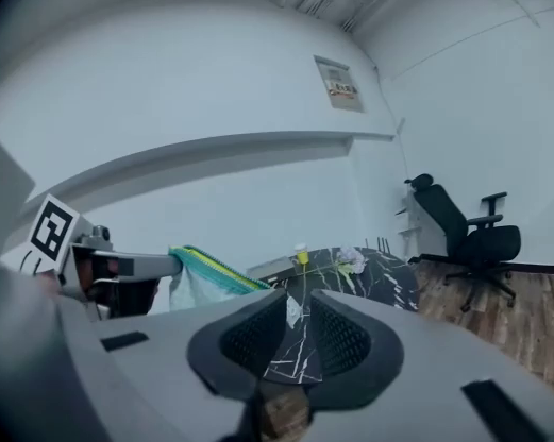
I want to know how far the spot at column 164, row 238 is from the camera. (Unit: cm) Answer in JSON.
=> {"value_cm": 77}
The spot at column 304, row 99 — depth (cm)? Answer in JSON.
=> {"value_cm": 89}
Hey, which is nearer the camera, the spot at column 372, row 189 or the spot at column 204, row 107? Answer in JSON.
=> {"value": "spot at column 204, row 107"}
What's the range from the camera to the spot at column 380, row 153 (cm)? Answer in JSON.
=> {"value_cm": 122}
Please report the distance between the lens and the spot at column 420, row 97. (Unit: cm) Answer in JSON.
=> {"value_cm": 90}
Determine whether the spot at column 321, row 188 is located at a distance greater than 50 centimetres from the camera. Answer in JSON.
=> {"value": true}
